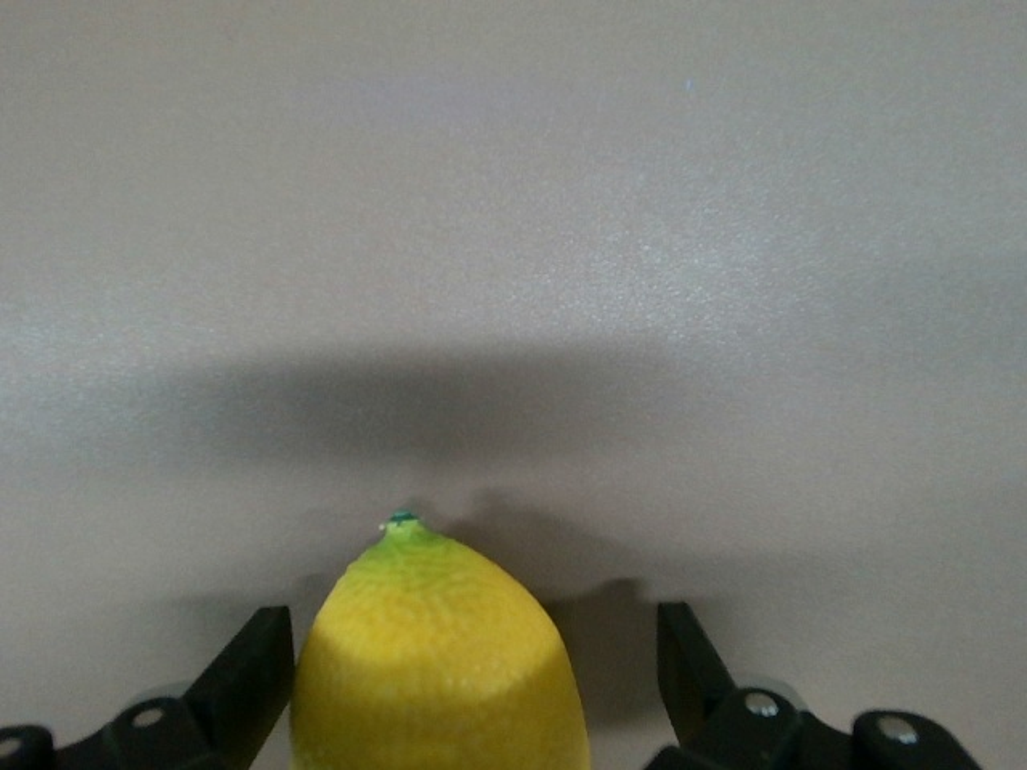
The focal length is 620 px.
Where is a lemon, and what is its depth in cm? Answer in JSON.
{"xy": [434, 666], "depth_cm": 11.6}
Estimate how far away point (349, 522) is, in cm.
16.0
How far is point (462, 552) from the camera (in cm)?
14.2
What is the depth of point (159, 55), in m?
0.153
